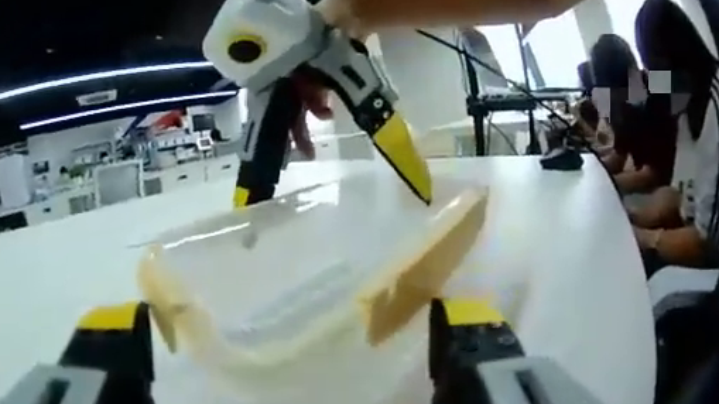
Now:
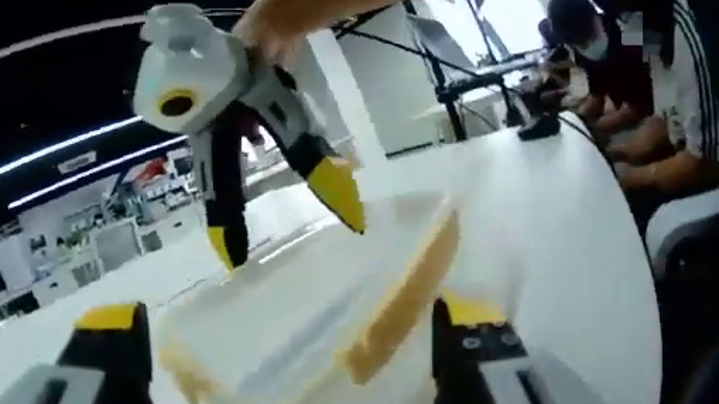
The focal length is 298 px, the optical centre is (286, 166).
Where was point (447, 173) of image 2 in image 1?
[464, 181]
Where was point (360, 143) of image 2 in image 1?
hidden
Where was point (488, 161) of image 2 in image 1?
[508, 179]
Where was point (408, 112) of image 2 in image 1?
[432, 121]
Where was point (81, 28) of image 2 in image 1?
out of view
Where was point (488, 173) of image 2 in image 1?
[505, 189]
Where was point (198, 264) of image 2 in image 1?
[196, 214]
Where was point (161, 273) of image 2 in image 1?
[158, 214]
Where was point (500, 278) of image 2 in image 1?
[506, 289]
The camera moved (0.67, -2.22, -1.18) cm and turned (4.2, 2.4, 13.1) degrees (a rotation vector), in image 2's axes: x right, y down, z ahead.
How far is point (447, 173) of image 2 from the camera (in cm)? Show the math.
In image 1: (464, 181)
Lens distortion: too large to triangulate
Estimated depth ≈ 48.2 cm
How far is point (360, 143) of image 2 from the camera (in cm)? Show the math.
In image 1: hidden, so can't triangulate
Estimated depth ≈ 438.3 cm
